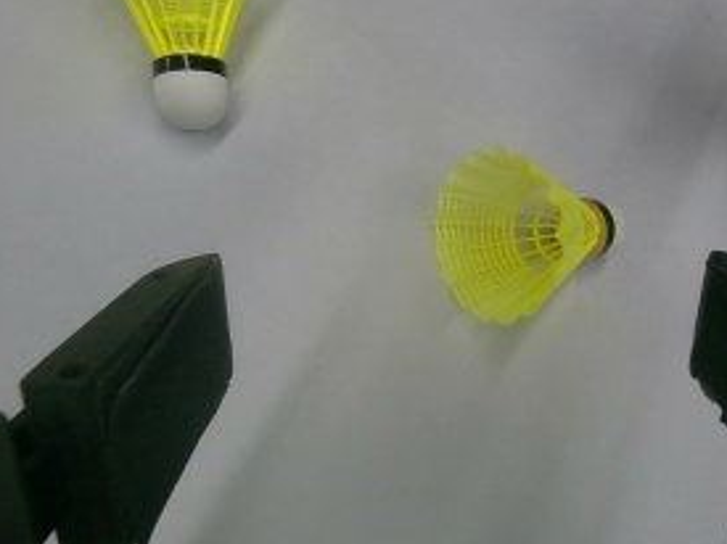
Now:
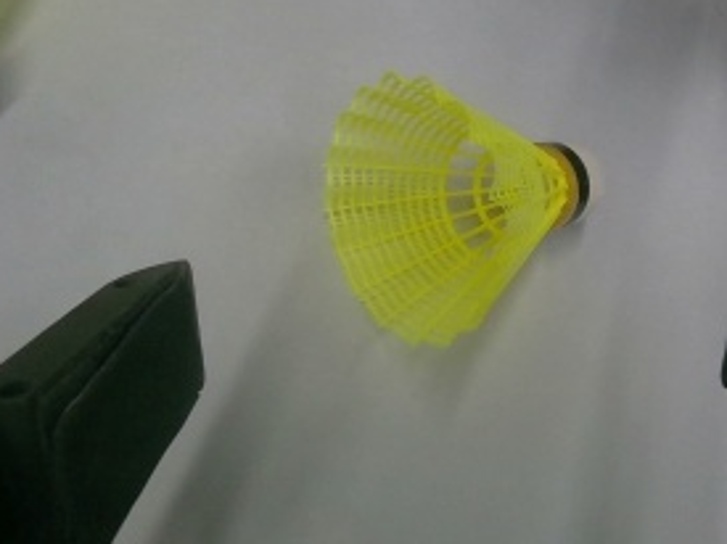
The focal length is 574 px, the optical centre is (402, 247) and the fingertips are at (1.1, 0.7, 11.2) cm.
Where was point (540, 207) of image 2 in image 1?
[580, 244]
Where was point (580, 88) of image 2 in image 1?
[618, 159]
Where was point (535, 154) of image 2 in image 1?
[582, 208]
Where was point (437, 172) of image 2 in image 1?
[511, 209]
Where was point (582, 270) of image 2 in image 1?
[602, 291]
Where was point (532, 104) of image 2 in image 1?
[582, 169]
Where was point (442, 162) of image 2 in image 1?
[516, 203]
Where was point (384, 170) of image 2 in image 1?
[477, 202]
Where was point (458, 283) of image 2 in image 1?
[517, 287]
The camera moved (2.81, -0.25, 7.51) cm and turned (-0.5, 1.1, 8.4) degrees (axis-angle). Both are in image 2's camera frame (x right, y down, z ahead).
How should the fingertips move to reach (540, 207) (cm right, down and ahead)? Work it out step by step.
In image 1: (580, 244)
Lens distortion: small
Without the rotation = (580, 244) rotated by (0.5, -1.1, -8.4) degrees = (565, 214)
Shift in x = 565 - 540 = 25 px
Pixels from centre = 565 - 402 = 163 px
Depth = (focal length * move right - pixels from centre * move ahead) / shift = (574 * 2.81 - 163 * 7.51) / 25 = (1612.94 - 1224.13) / 25 = 388.81 / 25 = 15.6 cm
Right of the camera = (x - centre x) * depth / focal length = (540 - 402) * 15.6 / 574 = 3.8 cm
Down from the camera = (y - centre y) * depth / focal length = (207 - 247) * 15.6 / 574 = -1.1 cm
From the fingertips = (right, down, depth) - fingertips = (3.8, -1.1, 15.6) - (1.1, 0.7, 11.2) = (2.7, -1.8, 4.4) cm
Between the fingers? no
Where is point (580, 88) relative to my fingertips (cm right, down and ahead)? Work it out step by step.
In image 1: (618, 159)
Lens distortion: small
Without the rotation = (618, 159) rotated by (0.5, -1.1, -8.4) degrees = (590, 125)
Shift in y = 125 - 88 = 37 px
Pixels from centre = 125 - 247 = -122 px
Depth = (focal length * move down - pixels from centre * move ahead) / shift = (574 * (-0.25) - (-122) * 7.51) / 37 = (-143.5 - (-916.22)) / 37 = 772.72 / 37 = 20.9 cm
Right of the camera = (x - centre x) * depth / focal length = (580 - 402) * 20.9 / 574 = 6.5 cm
Down from the camera = (y - centre y) * depth / focal length = (88 - 247) * 20.9 / 574 = -5.8 cm
From the fingertips = (right, down, depth) - fingertips = (6.5, -5.8, 20.9) - (1.1, 0.7, 11.2) = (5.4, -6.5, 9.7) cm
Between the fingers? no
